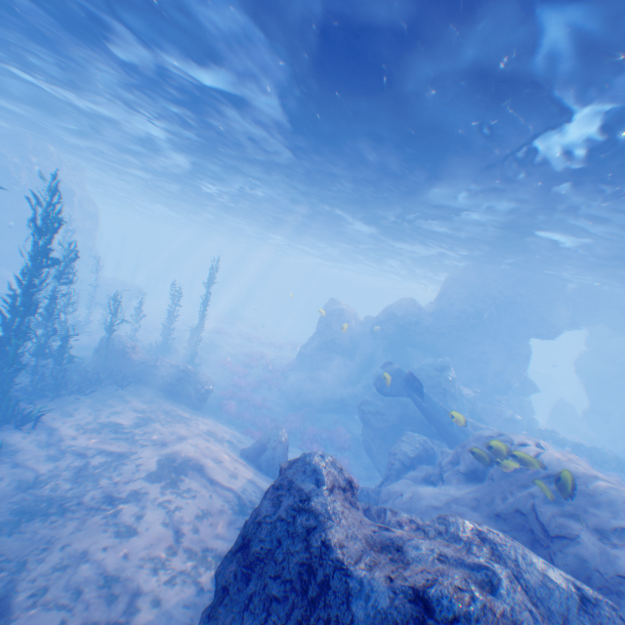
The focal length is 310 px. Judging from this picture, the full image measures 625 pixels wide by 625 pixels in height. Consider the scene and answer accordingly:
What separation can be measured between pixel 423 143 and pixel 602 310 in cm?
2363

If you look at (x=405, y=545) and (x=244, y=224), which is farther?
(x=244, y=224)

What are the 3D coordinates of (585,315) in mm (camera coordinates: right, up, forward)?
(21959, -275, 25141)

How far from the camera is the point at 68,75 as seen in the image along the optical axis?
499 inches

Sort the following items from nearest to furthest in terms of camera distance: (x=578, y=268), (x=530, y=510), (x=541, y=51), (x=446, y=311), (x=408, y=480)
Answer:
(x=541, y=51)
(x=530, y=510)
(x=408, y=480)
(x=578, y=268)
(x=446, y=311)

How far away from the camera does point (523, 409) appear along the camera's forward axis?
25.4m

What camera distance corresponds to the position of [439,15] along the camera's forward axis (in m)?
6.25

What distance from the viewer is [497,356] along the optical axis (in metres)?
25.0

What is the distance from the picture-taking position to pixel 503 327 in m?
25.0

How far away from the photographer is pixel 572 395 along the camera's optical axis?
5184cm

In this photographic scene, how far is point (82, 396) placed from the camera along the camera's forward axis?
1330 cm

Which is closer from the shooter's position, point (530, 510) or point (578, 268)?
point (530, 510)

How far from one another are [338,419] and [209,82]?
64.7 feet

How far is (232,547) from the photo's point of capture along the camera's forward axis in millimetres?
5160

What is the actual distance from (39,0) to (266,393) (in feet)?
71.9

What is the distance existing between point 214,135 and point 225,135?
0.68 metres

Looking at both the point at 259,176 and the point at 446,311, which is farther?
the point at 446,311

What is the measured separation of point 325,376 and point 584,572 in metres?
18.0

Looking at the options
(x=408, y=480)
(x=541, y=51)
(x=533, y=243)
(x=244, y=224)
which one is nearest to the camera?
(x=541, y=51)

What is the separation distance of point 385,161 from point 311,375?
1564 centimetres

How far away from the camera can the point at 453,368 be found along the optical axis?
2458 cm

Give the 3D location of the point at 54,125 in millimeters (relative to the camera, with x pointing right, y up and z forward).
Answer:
(-15976, 11567, 19328)

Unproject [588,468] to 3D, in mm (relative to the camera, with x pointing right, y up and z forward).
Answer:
(6738, -3804, 7633)
